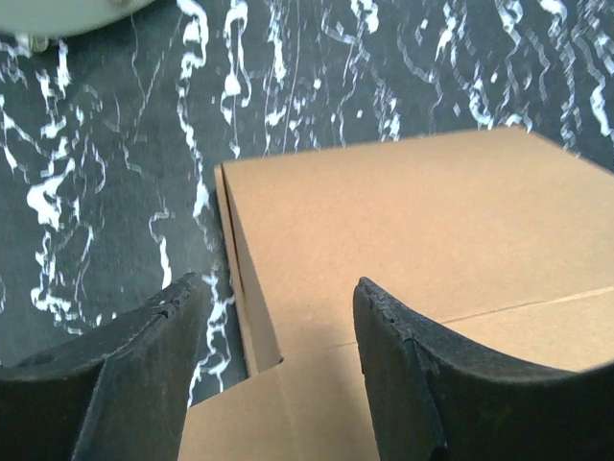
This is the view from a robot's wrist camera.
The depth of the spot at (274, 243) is 23 centimeters.
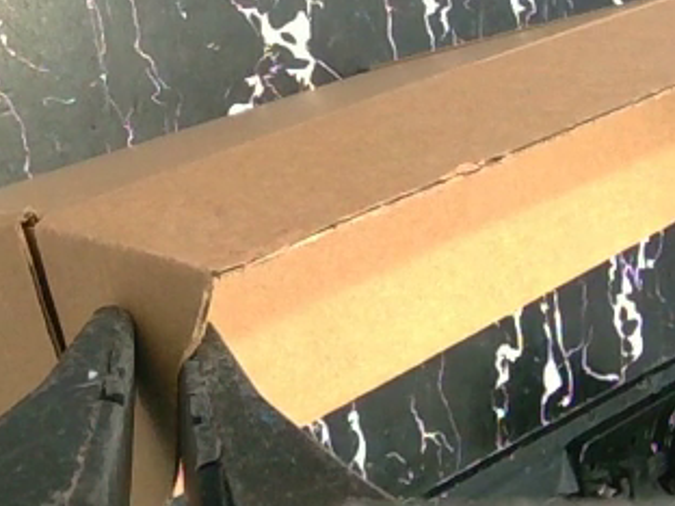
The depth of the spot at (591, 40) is 27 centimeters.
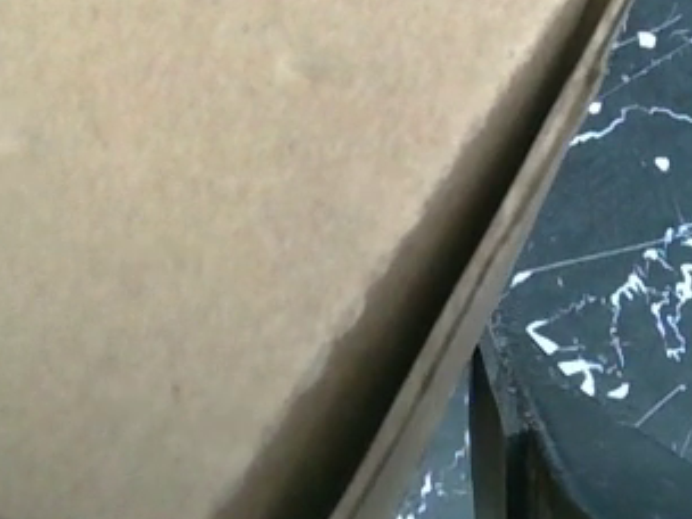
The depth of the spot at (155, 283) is 6 centimeters.
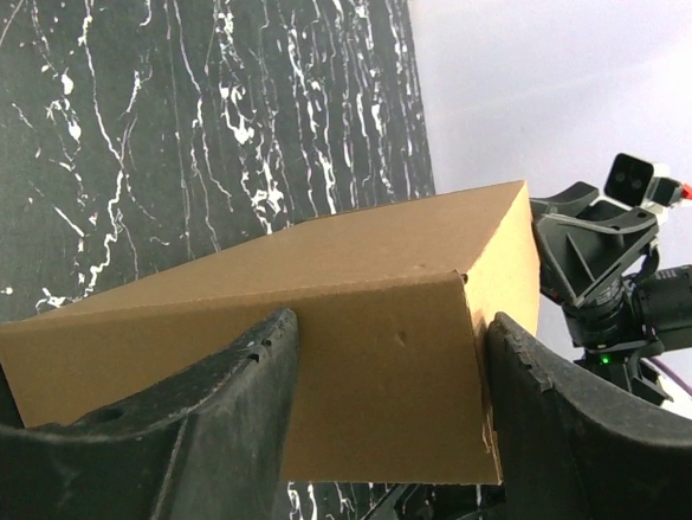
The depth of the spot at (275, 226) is 39 centimeters.
